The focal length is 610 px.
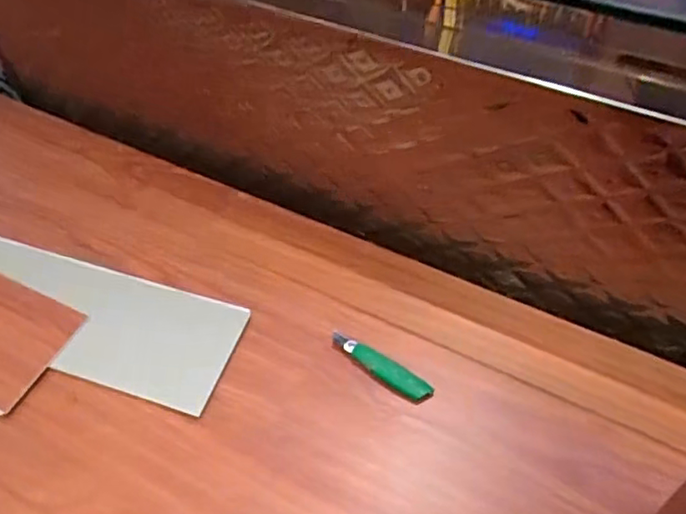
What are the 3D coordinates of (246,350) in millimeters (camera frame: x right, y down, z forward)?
(-158, 153, 999)

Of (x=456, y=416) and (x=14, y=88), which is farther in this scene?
(x=14, y=88)

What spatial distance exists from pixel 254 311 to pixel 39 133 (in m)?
0.781

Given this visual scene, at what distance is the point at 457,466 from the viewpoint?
85.9 cm

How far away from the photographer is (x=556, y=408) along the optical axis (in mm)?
924

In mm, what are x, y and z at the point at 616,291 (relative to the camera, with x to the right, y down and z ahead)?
(436, 55, 970)

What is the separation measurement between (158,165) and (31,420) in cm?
60.1

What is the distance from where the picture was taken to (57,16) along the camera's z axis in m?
1.211

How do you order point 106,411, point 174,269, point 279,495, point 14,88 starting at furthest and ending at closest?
point 14,88, point 174,269, point 106,411, point 279,495

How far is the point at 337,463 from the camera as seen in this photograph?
865 mm

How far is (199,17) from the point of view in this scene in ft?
3.314

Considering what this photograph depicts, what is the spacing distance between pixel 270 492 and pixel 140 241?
22.06 inches

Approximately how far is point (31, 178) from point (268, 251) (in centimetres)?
58.8

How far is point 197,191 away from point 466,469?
74.8 centimetres

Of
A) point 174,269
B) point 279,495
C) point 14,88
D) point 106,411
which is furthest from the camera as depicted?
point 14,88

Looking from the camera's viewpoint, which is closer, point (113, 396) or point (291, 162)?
point (113, 396)

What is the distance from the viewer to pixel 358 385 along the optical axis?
0.945 m

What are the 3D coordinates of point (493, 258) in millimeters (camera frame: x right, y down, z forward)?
(257, 2, 1039)

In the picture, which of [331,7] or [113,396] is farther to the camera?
[331,7]

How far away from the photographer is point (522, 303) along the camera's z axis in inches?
41.01

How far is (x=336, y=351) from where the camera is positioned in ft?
3.199

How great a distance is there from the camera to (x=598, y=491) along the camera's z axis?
81.6 centimetres

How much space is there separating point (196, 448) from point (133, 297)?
0.306 m
